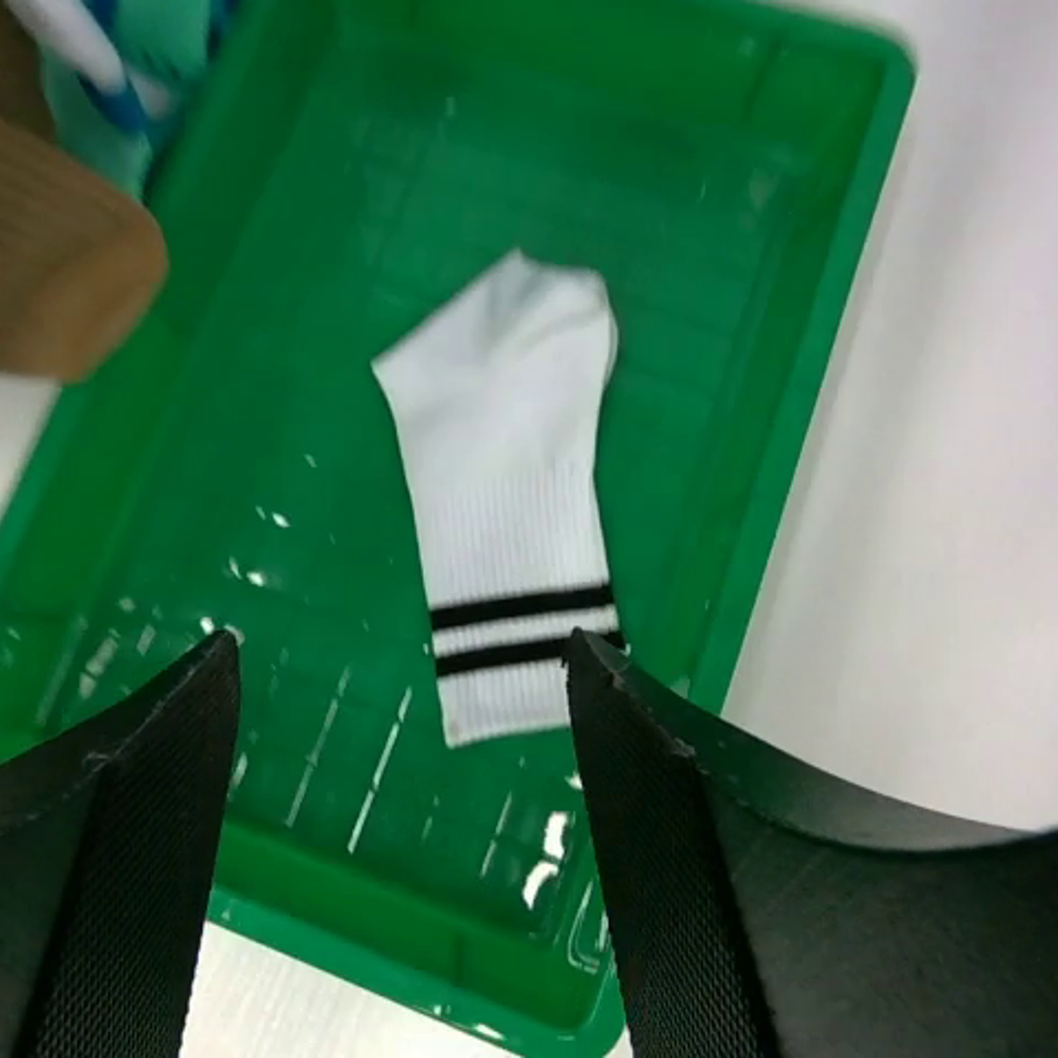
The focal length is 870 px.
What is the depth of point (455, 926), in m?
0.304
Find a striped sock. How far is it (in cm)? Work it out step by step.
Pixel: (508, 497)
Edges: (480, 276), (567, 717)
Size in pixels = √((567 - 480)² + (717 - 276)²) = 449 px
Real size ≈ 17.9 cm
Distance = focal length · real size / size in pixels = 870 · 17.9 / 449 = 34.7 cm
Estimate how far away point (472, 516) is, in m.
0.338
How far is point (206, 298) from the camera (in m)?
0.359
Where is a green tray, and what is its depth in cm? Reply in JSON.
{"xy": [305, 331], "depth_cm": 36.4}
